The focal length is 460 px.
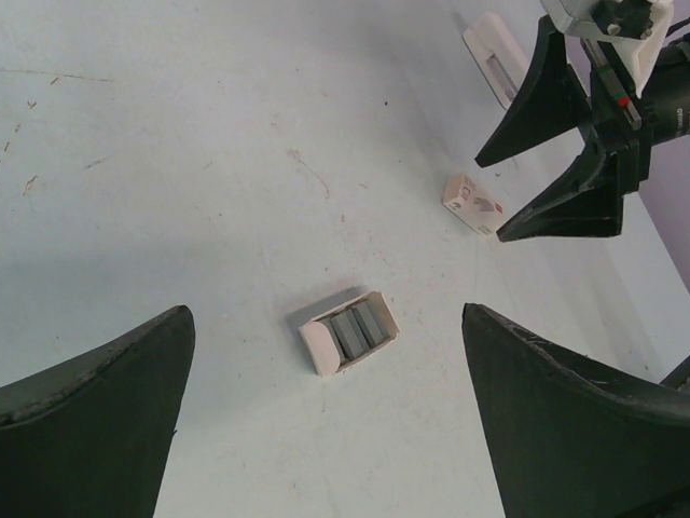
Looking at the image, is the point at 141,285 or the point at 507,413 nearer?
the point at 507,413

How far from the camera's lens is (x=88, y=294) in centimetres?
19.8

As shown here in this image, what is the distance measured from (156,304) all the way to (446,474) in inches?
7.75

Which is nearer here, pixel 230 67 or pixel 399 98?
pixel 230 67

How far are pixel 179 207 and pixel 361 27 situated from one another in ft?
0.868

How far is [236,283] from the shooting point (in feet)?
0.799

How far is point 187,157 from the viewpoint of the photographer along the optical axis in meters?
0.253

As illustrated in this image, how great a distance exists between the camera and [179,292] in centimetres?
22.3

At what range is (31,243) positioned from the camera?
0.629ft

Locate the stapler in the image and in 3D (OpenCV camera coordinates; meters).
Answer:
(492, 55), at (0.162, -0.223, 0.512)

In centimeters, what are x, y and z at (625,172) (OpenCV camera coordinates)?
(16.3, -5.0, 27.2)

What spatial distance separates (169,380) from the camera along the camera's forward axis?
0.125 m

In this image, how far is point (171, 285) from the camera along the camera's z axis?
0.222 meters

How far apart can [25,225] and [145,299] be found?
0.058 meters

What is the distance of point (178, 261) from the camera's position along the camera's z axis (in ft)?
0.748

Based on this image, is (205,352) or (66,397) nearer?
(66,397)

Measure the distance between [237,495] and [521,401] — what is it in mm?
151

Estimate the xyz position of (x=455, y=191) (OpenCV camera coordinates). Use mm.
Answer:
(89, -54, 376)
